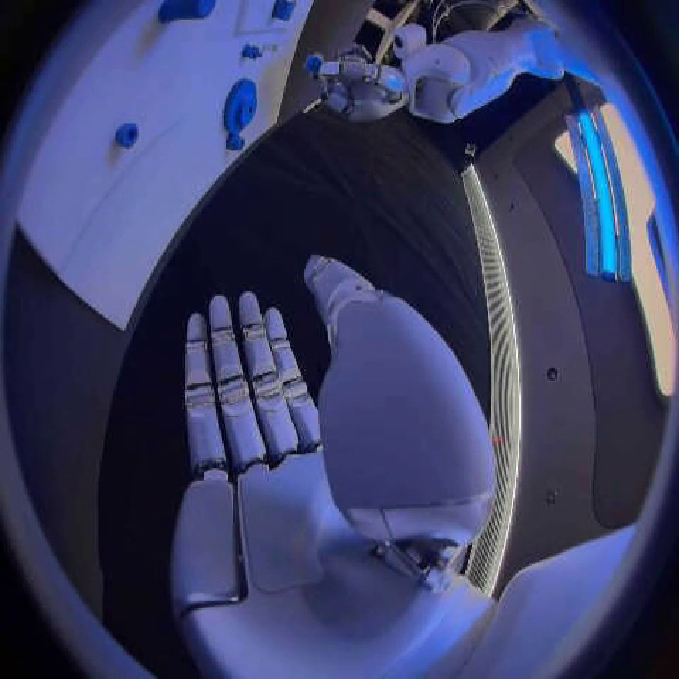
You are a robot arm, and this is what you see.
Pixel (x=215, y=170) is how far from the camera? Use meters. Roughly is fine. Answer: about 0.20 meters
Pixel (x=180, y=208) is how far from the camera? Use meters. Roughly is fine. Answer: about 0.17 meters
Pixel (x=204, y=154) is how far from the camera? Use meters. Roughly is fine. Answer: about 0.16 meters
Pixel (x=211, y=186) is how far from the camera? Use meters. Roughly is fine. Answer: about 0.21 meters
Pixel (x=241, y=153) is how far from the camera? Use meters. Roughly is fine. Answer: about 0.23 meters
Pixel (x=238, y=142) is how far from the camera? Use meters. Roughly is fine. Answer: about 0.19 meters
